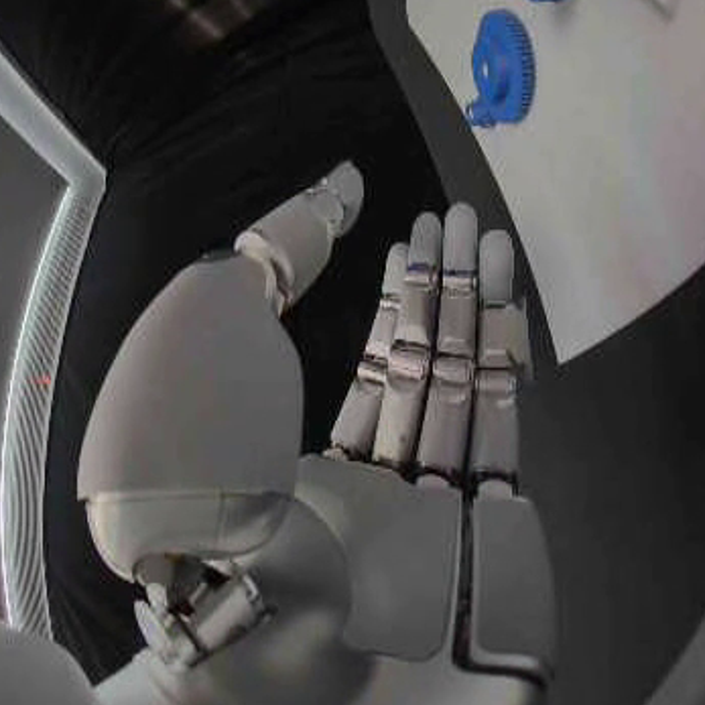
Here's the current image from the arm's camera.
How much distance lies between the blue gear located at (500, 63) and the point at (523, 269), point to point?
Roughly 0.136 metres.
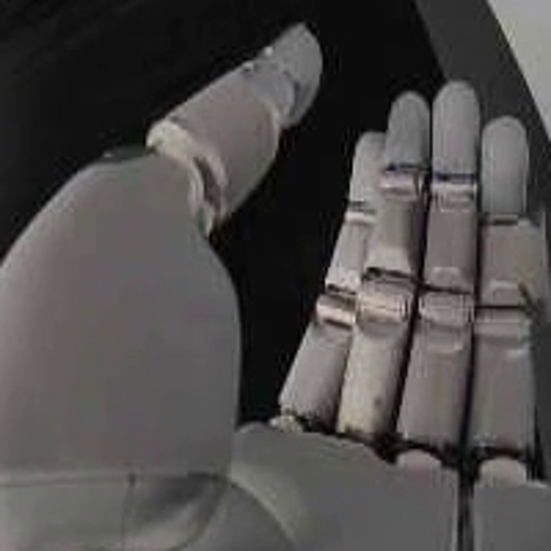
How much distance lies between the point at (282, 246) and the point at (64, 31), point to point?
Roughly 1.006 metres.
